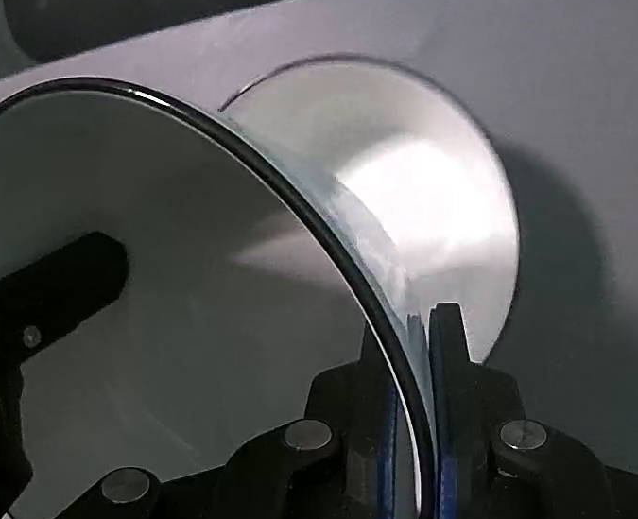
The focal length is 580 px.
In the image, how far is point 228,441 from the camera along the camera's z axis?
144 mm

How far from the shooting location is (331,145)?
0.578 ft

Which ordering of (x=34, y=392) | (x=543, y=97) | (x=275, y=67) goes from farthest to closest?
(x=275, y=67), (x=543, y=97), (x=34, y=392)

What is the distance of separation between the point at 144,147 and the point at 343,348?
6.1 cm

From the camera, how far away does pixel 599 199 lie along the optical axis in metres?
0.191

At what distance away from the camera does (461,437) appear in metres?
0.080

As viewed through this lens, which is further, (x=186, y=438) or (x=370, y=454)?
(x=186, y=438)

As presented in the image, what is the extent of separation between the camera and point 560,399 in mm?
203

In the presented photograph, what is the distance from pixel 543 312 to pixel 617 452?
0.217 ft

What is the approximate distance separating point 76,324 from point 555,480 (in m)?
0.101

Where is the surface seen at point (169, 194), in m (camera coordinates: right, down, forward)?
(-0.034, -0.014, 0.127)

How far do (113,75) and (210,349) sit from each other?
0.543ft

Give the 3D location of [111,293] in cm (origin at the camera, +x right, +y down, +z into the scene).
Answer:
(-5.0, 0.9, 13.3)

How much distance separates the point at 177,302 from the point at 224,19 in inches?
5.60

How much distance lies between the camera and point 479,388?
0.091m

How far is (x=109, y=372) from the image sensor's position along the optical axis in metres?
0.141

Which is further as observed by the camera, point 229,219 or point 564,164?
point 564,164

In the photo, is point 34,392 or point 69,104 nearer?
point 69,104

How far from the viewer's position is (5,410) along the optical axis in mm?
84

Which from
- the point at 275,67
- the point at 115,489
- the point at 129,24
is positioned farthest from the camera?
the point at 129,24

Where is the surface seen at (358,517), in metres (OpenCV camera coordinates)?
(0.004, 0.033, 0.070)

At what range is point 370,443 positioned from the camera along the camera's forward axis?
0.080 m
